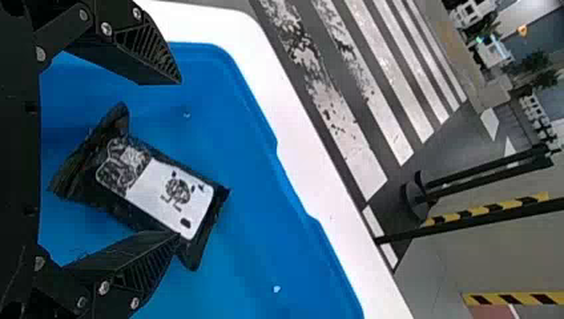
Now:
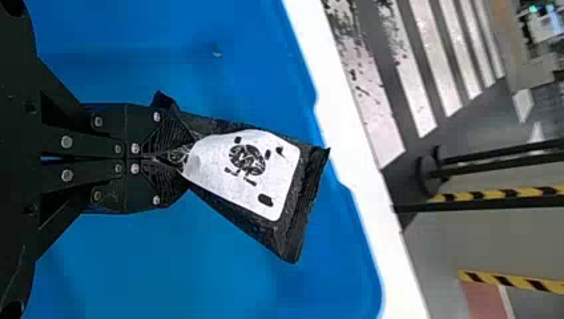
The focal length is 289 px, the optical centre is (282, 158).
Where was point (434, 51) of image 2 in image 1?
[398, 84]
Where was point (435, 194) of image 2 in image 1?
[426, 219]
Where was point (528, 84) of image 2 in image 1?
[490, 104]
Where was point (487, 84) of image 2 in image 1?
[453, 108]
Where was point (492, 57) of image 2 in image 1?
[453, 84]
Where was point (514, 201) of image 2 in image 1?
[498, 215]
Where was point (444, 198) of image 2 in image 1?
[434, 221]
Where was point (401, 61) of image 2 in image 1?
[369, 97]
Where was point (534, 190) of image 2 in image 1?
[515, 202]
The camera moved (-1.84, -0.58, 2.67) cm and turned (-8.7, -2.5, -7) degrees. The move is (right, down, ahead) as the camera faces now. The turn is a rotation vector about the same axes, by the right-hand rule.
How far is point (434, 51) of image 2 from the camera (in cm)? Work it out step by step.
In image 1: (398, 84)
Lens distortion: small
With the camera's turn undone = (398, 84) rotated by (8.7, 2.5, 7) degrees = (431, 50)
Shift in x = 431 - 434 = -3 px, too small to triangulate
Depth by eye ~ 288.4 cm
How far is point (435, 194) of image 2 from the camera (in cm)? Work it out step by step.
In image 1: (426, 219)
Lens distortion: small
With the camera's turn undone = (426, 219) rotated by (8.7, 2.5, 7) degrees = (432, 193)
Shift in x = 432 - 435 = -3 px, too small to triangulate
Depth by eye ~ 227.0 cm
